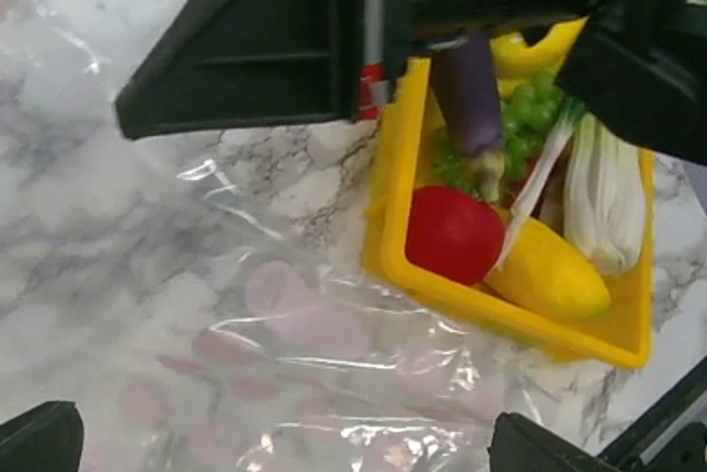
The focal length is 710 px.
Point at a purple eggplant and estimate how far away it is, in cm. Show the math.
Position in the image: (472, 98)
Endpoints: (446, 121), (500, 114)
Span in the image = √((500 − 446)² + (121 − 114)²) = 54 px
Actual span ≈ 3.8 cm
Depth = focal length × actual span ÷ span in the image = 710 × 3.8 ÷ 54 = 50.0 cm
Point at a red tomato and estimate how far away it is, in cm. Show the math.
Position in the image: (452, 235)
Endpoints: (408, 216), (499, 252)
Span in the image = √((499 − 408)² + (252 − 216)²) = 98 px
Actual span ≈ 6.6 cm
Depth = focal length × actual span ÷ span in the image = 710 × 6.6 ÷ 98 = 47.8 cm
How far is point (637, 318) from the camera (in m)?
0.557
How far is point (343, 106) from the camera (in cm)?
26.4
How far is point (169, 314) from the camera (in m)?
0.436
